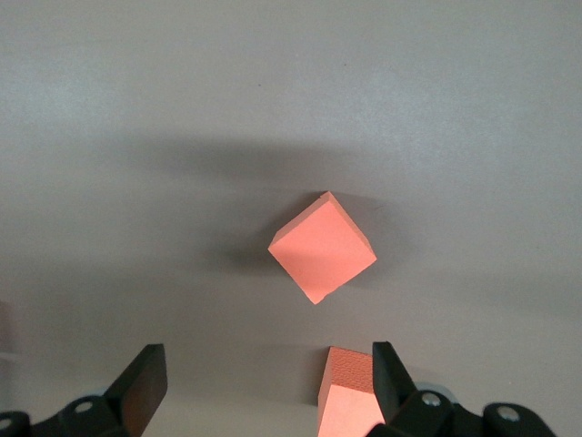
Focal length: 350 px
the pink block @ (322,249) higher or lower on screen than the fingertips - higher
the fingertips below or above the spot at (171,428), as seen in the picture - above
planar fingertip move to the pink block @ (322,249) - right by 3 centimetres, then up by 2 centimetres
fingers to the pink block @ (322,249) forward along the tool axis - 11 centimetres
